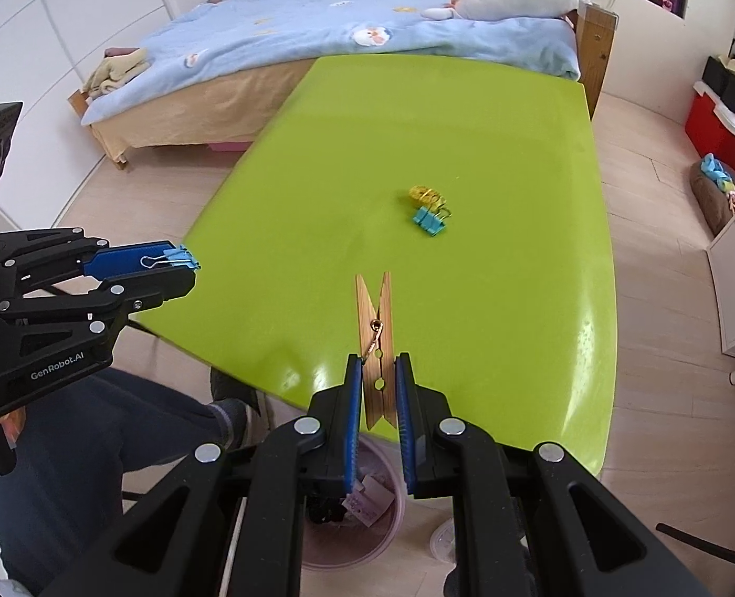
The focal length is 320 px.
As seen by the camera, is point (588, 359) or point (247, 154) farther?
point (247, 154)

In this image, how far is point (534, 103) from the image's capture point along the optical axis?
1.176 feet

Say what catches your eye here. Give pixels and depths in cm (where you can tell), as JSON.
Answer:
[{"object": "wooden clothespin", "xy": [376, 344], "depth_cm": 12.0}, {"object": "pink trash bin", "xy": [376, 538]}, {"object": "yellow coil", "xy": [423, 196], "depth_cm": 28.2}, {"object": "glossy green worktop", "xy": [481, 155], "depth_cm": 31.7}]

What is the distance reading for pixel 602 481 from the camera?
438 millimetres

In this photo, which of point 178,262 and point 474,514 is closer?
point 474,514

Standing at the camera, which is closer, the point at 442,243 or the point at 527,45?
the point at 442,243

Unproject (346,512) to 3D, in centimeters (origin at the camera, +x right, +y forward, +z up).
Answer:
(-3.8, 47.1, -37.2)

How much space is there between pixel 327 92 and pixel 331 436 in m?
0.501

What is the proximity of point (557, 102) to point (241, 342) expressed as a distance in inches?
20.58

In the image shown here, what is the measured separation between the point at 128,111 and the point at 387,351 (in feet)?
4.375

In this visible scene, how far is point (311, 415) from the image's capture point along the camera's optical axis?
8.8 cm

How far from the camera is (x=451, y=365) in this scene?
0.224m

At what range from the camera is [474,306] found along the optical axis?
24.2 cm

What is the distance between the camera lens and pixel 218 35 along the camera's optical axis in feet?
2.617

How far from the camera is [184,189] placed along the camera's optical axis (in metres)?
1.013

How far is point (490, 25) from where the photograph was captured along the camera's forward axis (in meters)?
0.411

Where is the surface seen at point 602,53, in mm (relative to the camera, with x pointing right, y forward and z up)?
(399, 313, 411)

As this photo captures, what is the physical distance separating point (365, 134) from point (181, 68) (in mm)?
744
